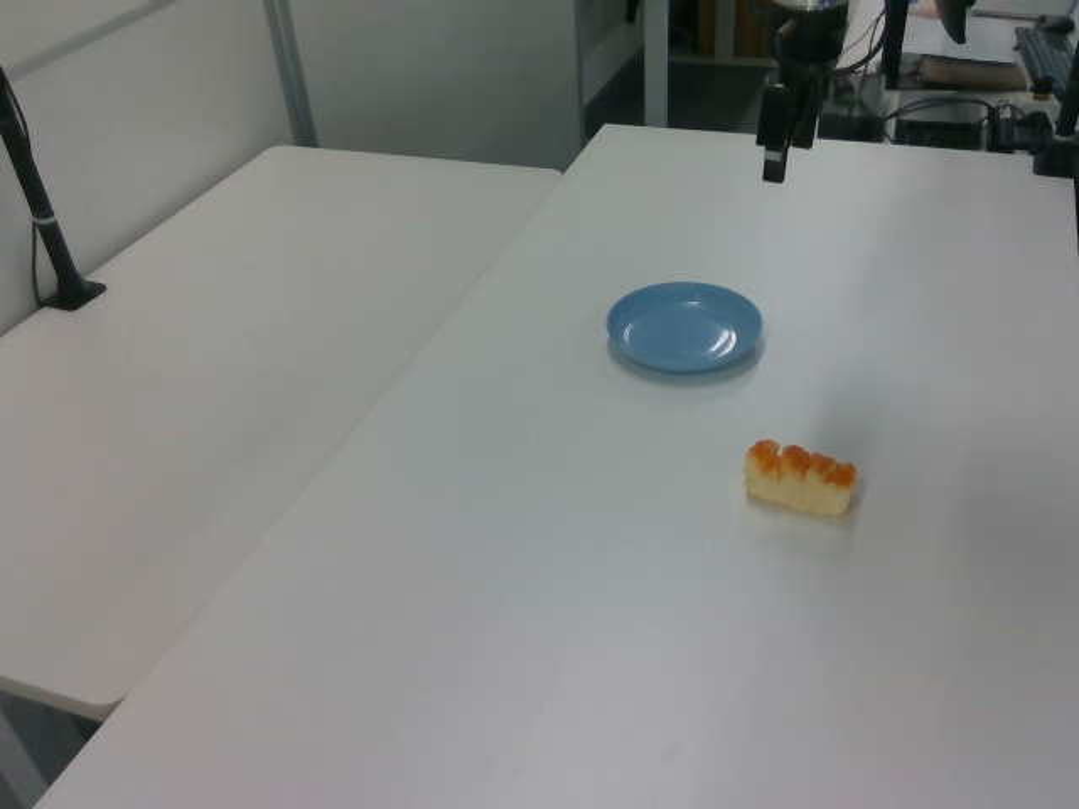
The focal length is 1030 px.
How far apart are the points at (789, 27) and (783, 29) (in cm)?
0.7
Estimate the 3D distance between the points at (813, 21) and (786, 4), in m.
0.031
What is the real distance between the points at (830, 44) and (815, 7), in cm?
3.8
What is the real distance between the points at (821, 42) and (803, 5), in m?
0.038
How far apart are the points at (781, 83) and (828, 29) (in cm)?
6.2
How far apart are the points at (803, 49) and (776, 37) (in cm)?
2.9
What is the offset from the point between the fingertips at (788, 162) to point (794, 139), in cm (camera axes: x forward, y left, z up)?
2.8, -1.4, 3.2
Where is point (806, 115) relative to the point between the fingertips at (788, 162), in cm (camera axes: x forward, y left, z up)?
0.8, -2.1, 5.1
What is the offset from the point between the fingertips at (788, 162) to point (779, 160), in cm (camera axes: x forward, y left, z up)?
-5.4, 2.1, -1.1
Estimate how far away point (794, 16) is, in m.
0.955
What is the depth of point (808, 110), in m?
1.077
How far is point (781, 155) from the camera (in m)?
1.018
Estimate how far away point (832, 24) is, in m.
0.952
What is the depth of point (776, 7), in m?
0.977
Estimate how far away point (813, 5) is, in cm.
94.4
